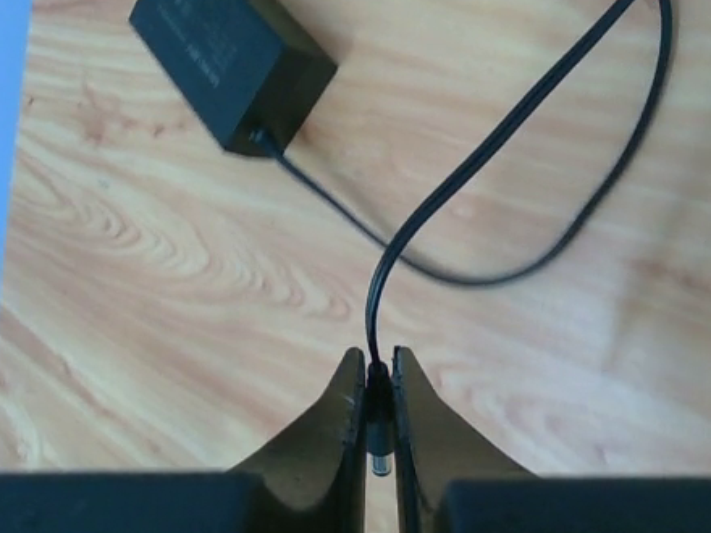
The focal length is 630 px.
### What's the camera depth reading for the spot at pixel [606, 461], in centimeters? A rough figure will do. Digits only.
22

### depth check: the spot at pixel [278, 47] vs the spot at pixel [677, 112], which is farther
spot at pixel [278, 47]

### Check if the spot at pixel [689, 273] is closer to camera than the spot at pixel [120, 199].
yes

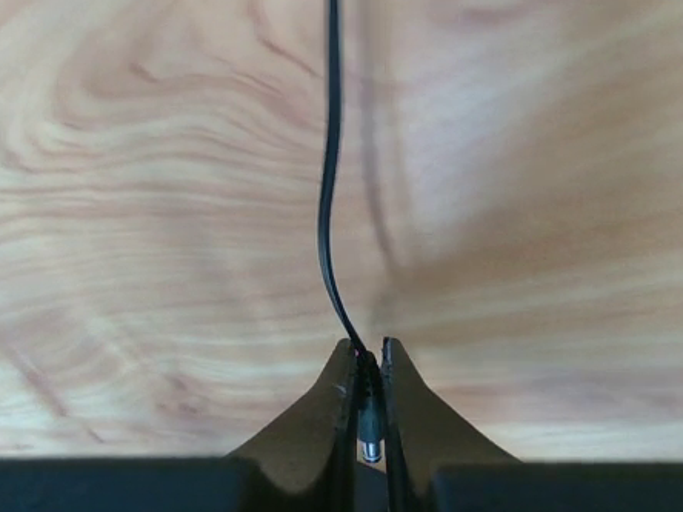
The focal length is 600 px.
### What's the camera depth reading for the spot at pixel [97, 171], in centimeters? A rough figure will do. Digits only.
18

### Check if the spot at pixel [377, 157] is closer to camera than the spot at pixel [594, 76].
no

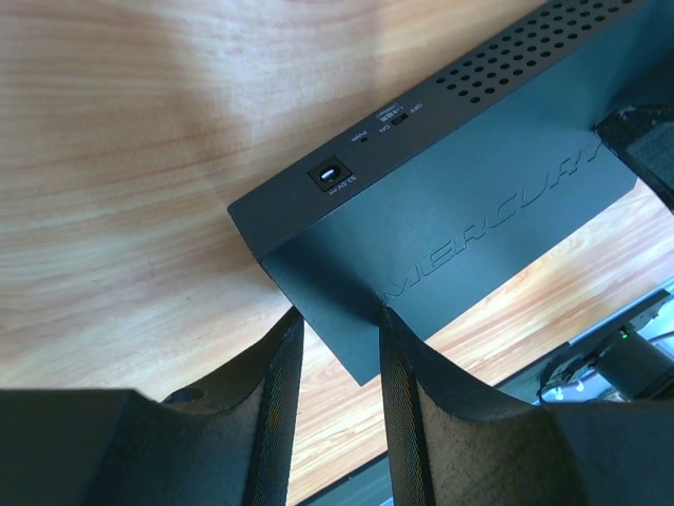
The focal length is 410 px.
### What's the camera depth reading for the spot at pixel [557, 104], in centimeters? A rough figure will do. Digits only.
12

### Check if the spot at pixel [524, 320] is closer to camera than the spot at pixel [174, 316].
no

